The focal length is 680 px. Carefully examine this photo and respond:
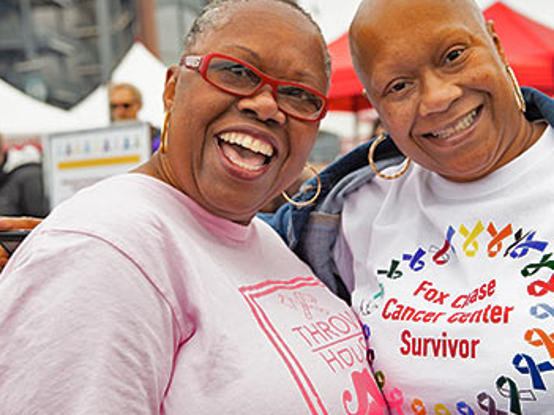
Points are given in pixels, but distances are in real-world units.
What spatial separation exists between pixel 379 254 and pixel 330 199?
0.88 feet

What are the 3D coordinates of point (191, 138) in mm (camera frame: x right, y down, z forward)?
(-179, -148, 1475)

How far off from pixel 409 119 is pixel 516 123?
0.27m

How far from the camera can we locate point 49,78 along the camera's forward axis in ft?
124

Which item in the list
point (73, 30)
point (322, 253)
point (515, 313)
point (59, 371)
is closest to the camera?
point (59, 371)

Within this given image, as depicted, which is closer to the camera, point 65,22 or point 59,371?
point 59,371

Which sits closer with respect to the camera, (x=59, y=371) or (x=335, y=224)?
(x=59, y=371)

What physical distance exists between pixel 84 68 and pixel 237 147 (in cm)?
4049

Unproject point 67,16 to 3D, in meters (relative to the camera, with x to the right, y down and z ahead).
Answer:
(-11.82, -10.85, 39.98)

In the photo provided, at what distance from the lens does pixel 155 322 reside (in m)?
1.19

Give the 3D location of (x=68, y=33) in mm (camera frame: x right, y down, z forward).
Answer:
(-11543, -9703, 39340)

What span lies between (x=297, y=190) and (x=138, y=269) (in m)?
1.09

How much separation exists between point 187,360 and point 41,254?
31 centimetres

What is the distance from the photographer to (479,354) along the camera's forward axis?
4.64ft

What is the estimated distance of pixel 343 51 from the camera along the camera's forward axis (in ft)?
21.2

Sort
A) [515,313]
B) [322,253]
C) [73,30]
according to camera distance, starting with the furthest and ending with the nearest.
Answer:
1. [73,30]
2. [322,253]
3. [515,313]

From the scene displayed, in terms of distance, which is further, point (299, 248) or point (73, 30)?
point (73, 30)

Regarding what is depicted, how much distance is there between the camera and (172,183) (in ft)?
5.06

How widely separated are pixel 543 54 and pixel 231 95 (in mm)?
6023

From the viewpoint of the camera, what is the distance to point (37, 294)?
44.4 inches

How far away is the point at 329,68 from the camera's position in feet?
5.31

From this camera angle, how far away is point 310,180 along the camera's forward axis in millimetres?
1997

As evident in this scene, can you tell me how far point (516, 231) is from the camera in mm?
1516
